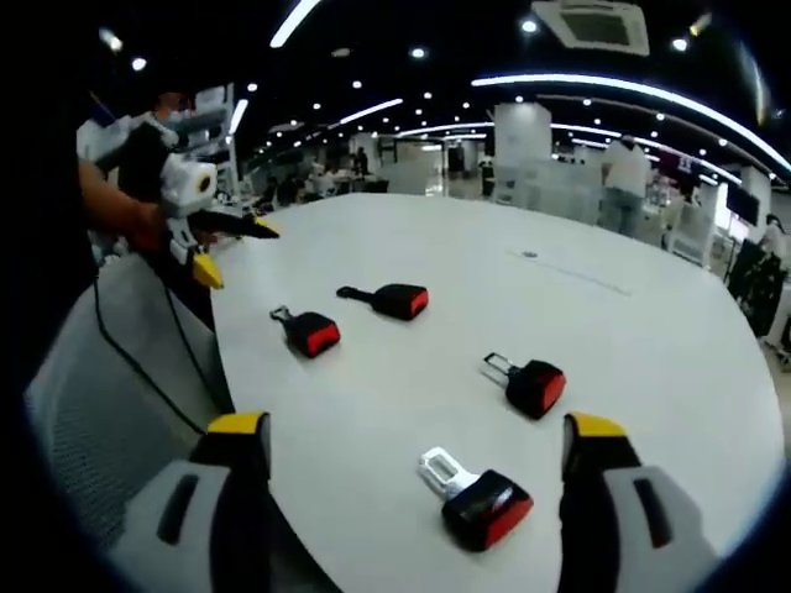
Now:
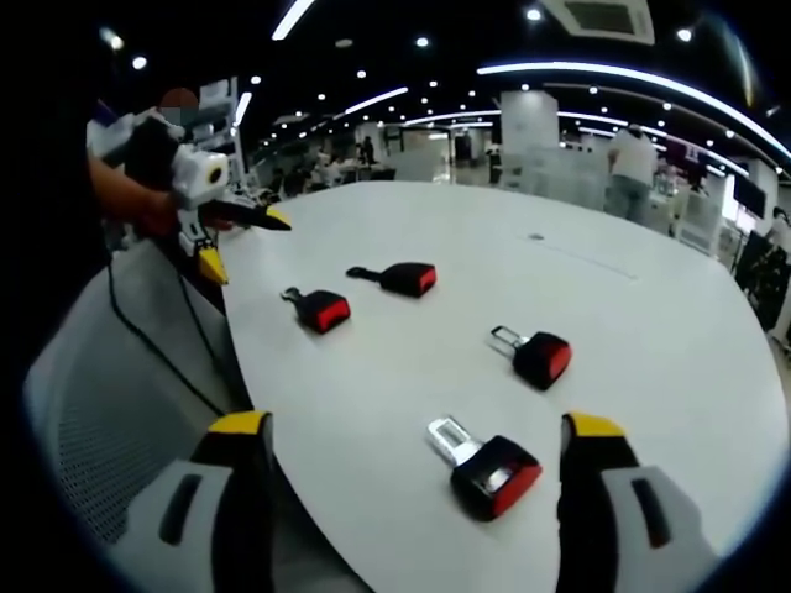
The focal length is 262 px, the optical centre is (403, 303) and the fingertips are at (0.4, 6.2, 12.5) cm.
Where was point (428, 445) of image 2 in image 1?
[419, 477]
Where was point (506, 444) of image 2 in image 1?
[497, 478]
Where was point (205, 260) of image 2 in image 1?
[199, 264]
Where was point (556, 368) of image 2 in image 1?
[550, 398]
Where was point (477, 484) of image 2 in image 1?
[468, 517]
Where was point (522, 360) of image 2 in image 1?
[515, 389]
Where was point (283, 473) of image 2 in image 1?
[274, 502]
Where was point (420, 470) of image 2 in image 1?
[412, 501]
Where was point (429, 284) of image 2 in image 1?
[421, 307]
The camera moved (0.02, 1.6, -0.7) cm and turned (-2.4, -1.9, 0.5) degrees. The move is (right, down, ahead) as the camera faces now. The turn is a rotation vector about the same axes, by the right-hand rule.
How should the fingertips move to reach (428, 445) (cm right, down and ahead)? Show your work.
Same point in image 1: (419, 477)
Lens distortion: too large to triangulate
Depth: about 17.8 cm
Right of the camera: about 1.9 cm
Down from the camera: about 10.8 cm
Offset = (right, down, depth) - fingertips = (1.9, 10.8, 17.8) - (0.4, 6.2, 12.5) = (1.5, 4.6, 5.3) cm
Would closing now pinch that exact spot? no
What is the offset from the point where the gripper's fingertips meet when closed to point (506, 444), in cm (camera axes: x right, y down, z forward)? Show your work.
Same point in image 1: (497, 478)
Lens distortion: too large to triangulate
Depth: about 14.5 cm
Right of the camera: about 6.8 cm
Down from the camera: about 9.3 cm
Offset = (right, down, depth) - fingertips = (6.8, 9.3, 14.5) - (0.4, 6.2, 12.5) = (6.4, 3.1, 2.0) cm
Would closing now pinch that exact spot? no
